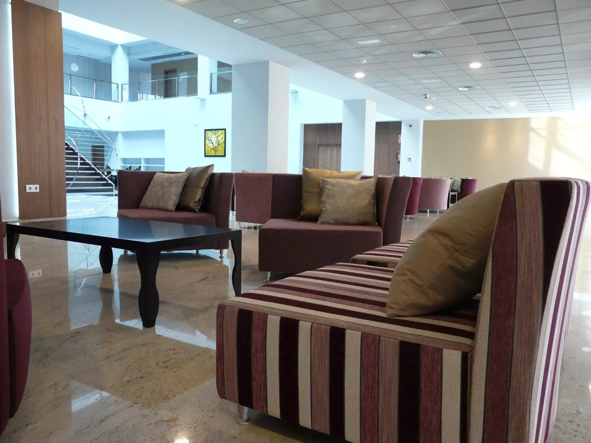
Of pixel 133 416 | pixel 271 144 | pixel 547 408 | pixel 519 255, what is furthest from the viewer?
pixel 271 144

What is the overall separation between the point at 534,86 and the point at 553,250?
10834mm

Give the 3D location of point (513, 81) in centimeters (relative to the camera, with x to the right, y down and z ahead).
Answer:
(459, -295, 993)

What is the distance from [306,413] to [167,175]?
363 centimetres

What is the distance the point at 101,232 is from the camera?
2.81 m

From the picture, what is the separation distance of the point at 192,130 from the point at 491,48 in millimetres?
9706

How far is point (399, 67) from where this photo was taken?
30.5 feet

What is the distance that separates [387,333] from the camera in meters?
1.27

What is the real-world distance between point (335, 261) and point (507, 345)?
7.51ft

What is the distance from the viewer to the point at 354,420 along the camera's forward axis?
131 centimetres

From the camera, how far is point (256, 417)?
1625mm

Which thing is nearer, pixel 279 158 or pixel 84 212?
pixel 84 212

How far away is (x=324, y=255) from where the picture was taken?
334 centimetres

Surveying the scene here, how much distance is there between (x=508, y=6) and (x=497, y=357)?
5955 millimetres

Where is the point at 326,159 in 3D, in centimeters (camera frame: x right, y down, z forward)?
(101, -203, 1551)

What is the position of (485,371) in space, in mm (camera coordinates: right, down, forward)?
(450, 355, 1115)

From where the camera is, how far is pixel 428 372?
120 centimetres

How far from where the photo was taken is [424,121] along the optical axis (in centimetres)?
1706

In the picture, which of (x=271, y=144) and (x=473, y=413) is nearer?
(x=473, y=413)

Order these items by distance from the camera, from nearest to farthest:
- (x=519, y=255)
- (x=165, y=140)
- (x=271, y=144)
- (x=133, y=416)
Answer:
(x=519, y=255), (x=133, y=416), (x=271, y=144), (x=165, y=140)

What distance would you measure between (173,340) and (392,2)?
17.1 ft

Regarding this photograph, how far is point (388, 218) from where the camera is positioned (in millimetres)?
3490
